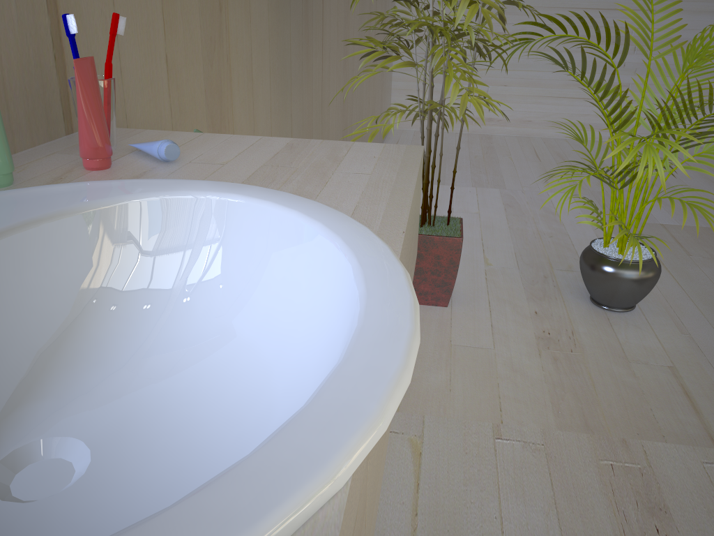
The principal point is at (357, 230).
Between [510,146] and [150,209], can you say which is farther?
[510,146]

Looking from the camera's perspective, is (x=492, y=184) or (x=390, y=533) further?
(x=492, y=184)

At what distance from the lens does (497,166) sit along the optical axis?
16.2ft

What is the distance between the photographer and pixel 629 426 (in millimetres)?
1536

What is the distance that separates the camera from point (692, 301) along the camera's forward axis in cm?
278

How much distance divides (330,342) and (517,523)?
99cm

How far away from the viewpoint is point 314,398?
0.32 meters

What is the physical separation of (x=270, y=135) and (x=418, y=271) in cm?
66

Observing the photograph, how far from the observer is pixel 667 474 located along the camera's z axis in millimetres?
1380

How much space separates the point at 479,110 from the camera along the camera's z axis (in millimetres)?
1739

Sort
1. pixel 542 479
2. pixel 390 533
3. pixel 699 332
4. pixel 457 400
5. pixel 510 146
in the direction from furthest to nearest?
pixel 510 146
pixel 699 332
pixel 457 400
pixel 542 479
pixel 390 533

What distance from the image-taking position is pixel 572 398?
163 centimetres

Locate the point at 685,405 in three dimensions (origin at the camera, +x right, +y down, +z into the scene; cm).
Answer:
(86, 46, 162)

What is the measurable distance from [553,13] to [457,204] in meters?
3.36

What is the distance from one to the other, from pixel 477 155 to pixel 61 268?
4.92 meters

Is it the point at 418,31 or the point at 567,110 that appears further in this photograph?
the point at 567,110

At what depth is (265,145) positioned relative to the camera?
0.90 metres

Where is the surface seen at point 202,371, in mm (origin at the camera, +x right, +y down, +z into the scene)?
(-143, 130, 572)

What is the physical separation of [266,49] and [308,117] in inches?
26.1

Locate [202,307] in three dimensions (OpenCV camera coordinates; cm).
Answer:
(-16, 8, 62)

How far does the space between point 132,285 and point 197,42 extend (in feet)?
2.94

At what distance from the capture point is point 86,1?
95 cm

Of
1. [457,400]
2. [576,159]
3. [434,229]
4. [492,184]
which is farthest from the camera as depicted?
[576,159]
